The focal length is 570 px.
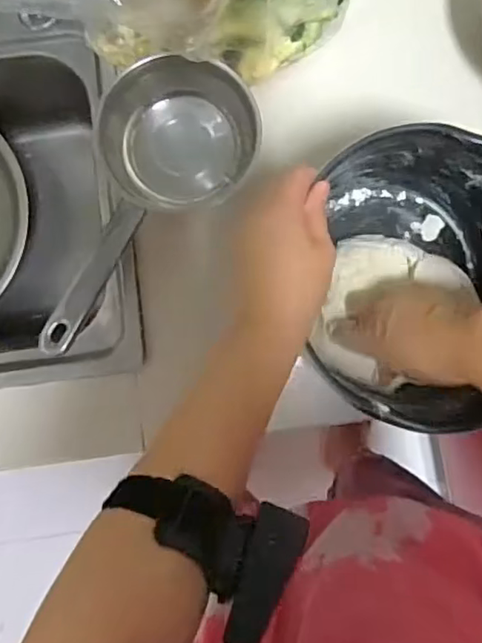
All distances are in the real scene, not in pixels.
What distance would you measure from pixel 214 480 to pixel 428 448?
1.19 metres

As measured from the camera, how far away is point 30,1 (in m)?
0.39

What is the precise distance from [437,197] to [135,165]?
0.31m

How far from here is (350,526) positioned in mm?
528

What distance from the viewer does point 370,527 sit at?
1.731ft

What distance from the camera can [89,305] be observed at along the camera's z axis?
51.3cm

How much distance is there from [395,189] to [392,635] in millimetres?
376

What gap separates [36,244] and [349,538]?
21.62 inches

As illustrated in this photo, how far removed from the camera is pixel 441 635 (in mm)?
406

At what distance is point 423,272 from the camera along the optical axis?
0.52 meters

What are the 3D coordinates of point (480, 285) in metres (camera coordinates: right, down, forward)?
(0.240, -0.042, 0.578)

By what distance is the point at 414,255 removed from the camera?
1.740ft

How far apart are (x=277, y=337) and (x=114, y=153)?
295 millimetres

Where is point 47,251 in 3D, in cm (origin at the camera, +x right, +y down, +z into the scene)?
(-28.4, -10.8, 81.6)

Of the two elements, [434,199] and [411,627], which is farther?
[434,199]

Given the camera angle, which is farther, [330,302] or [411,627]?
[330,302]

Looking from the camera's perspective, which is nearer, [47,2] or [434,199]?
[47,2]

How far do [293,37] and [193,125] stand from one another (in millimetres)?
136

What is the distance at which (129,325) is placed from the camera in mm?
580

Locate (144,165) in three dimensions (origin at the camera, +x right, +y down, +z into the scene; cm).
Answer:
(-10.0, -16.5, 56.6)

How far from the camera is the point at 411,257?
530 mm
